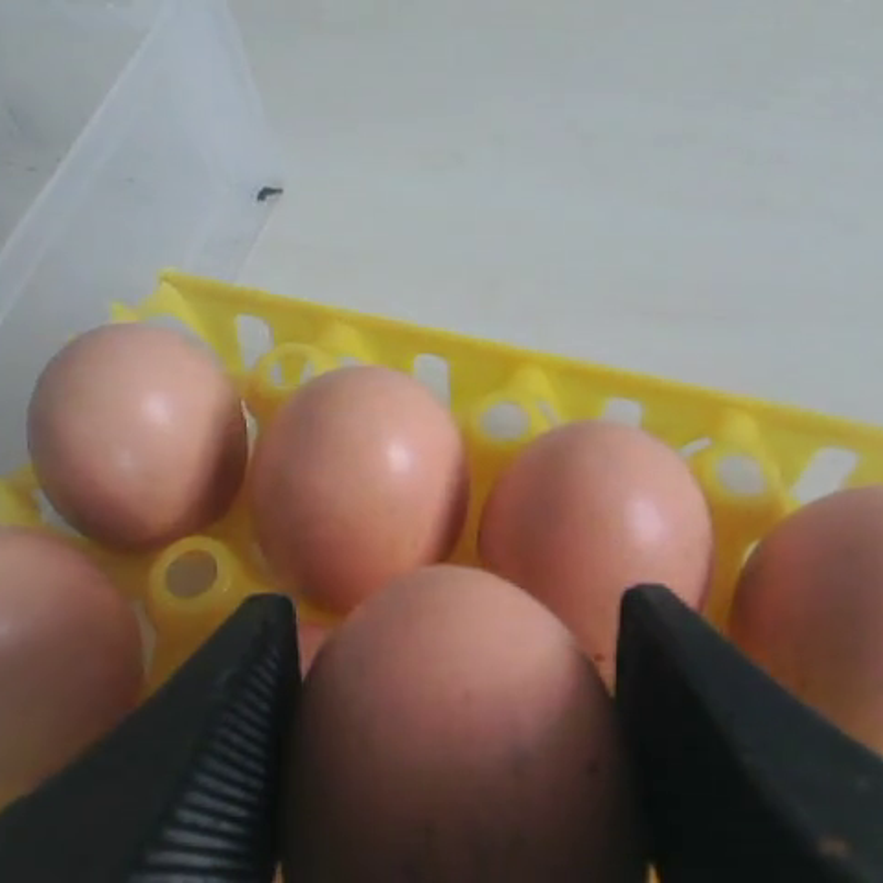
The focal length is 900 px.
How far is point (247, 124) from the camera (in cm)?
27.8
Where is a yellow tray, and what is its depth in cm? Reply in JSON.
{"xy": [755, 470], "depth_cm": 17.6}
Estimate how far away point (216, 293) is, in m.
0.221
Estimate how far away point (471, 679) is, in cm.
9.3
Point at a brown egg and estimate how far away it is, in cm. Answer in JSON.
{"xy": [457, 749], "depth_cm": 8.8}
